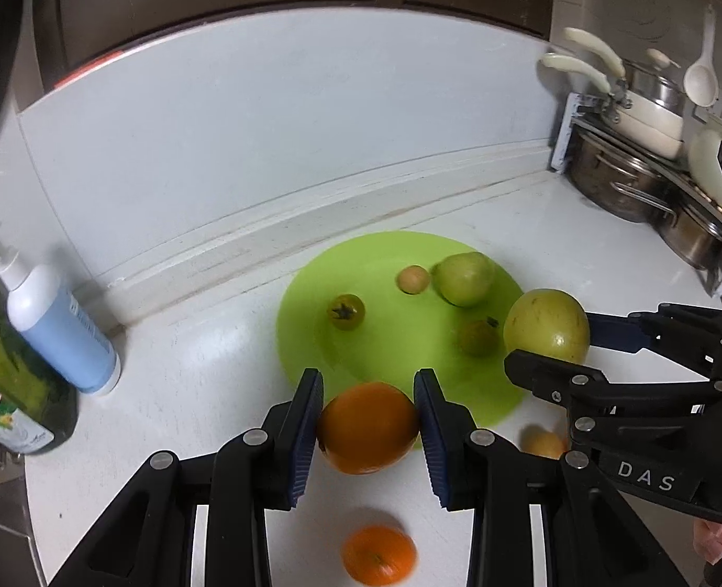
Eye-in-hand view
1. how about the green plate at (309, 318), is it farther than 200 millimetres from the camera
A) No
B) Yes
B
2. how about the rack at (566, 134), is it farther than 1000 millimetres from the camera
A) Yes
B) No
B
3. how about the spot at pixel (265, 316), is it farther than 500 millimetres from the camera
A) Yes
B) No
B
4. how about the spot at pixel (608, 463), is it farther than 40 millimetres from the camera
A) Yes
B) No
A
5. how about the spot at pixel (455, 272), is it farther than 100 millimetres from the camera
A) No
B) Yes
B
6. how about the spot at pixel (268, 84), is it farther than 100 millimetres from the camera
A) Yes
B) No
A
